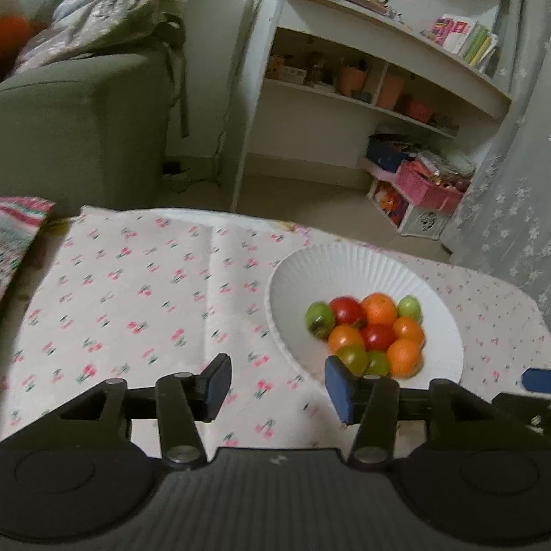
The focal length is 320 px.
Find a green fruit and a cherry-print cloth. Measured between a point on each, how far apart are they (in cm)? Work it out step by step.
Green fruit: at (319, 316), depth: about 27.3 cm
Cherry-print cloth: at (139, 296), depth: about 29.4 cm
Offset across the image: about 17.4 cm
Depth offset = 29.4 - 27.3 = 2.1 cm
Distance = sqrt(offset across the image^2 + depth offset^2) = sqrt(17.4^2 + 2.1^2) = 17.5 cm
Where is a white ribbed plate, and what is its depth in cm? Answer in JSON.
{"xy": [324, 272], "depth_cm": 33.9}
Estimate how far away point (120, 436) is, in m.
0.062
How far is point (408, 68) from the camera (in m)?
0.703
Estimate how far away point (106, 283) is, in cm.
29.4
